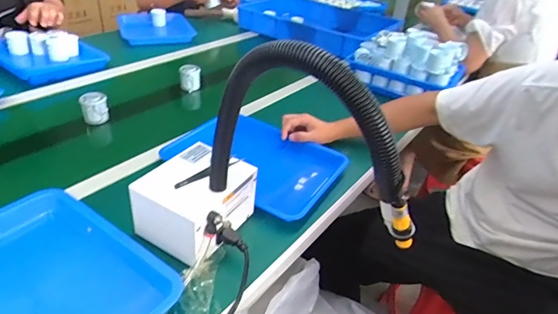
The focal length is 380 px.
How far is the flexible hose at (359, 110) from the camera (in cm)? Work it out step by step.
Edges: (210, 161), (414, 224)
Real size: about 25.1 cm
Apparent size = sqrt((414 - 210)^2 + (224 - 161)^2) = 214 px
Distance = focal length * real size / apparent size = 380 * 25.1 / 214 = 44.6 cm
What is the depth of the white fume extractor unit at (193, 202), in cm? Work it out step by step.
Edges: (144, 239), (243, 161)
Real size: about 20.6 cm
Apparent size = sqrt((243 - 144)^2 + (239 - 161)^2) = 126 px
Distance = focal length * real size / apparent size = 380 * 20.6 / 126 = 62.1 cm
